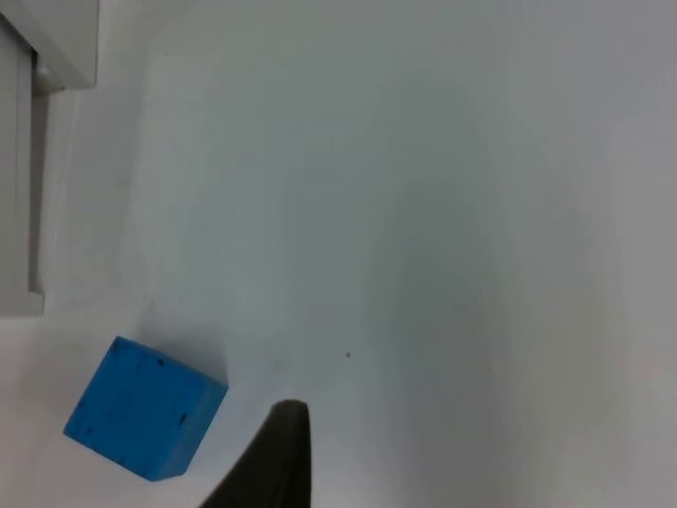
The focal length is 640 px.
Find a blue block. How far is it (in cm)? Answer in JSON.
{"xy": [146, 407], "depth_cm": 29.6}
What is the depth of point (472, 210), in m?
0.36
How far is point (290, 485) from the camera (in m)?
0.09
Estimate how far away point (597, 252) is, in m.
0.35
